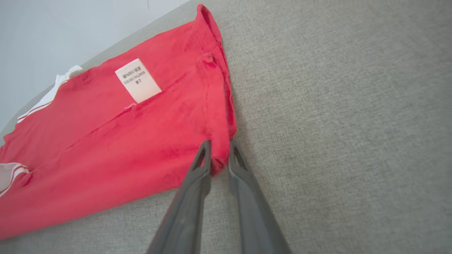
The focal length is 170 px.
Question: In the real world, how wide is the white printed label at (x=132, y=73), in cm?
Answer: 2.5 cm

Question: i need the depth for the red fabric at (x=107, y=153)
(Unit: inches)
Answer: 6.4 in

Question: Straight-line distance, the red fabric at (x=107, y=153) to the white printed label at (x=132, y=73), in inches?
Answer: 3.1 in

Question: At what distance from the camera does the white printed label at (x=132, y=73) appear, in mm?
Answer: 148 mm

